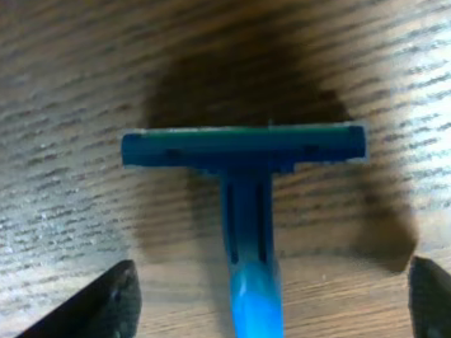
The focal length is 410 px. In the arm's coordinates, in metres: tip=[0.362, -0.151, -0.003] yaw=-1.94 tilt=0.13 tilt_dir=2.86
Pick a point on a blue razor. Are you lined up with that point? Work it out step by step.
Blue razor: at (240, 154)
Where the gripper would land: (263, 283)
Offset right in the picture ~ -0.004 m
Offset up in the picture ~ 0.039 m
Picture right, in the arm's axes = (cos(yaw), sin(yaw)) = (cos(-1.94), sin(-1.94)) = (-0.361, -0.933)
Picture up, in the arm's axes = (-sin(yaw), cos(yaw)) = (0.933, -0.361)
Move = offset right * picture right + offset up * picture up = -0.004 * (-0.361, -0.933) + 0.039 * (0.933, -0.361) = (0.038, -0.010) m
Target = tip + move = (0.362, -0.151) + (0.038, -0.010) = (0.400, -0.161) m
Length of the move = sqrt(0.038**2 + (-0.010)**2) = 0.039 m
Lined up (within 0.02 m)? 0.039 >= 0.02, so no
